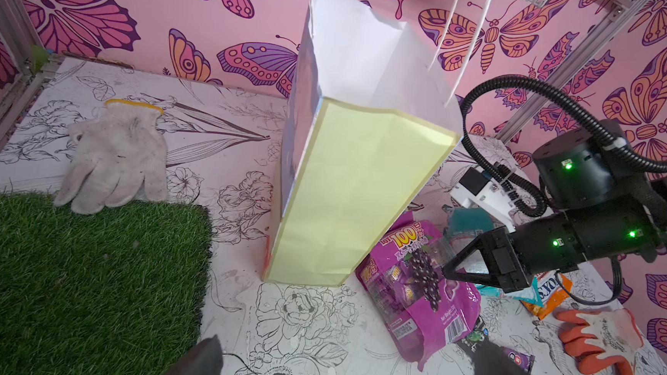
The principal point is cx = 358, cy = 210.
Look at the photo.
Give the vector from the gripper fingertips to the purple grape pouch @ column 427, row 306 in cm, in the camera frame with x right, y down, z forward. (10.9, 7.0, 24.3)
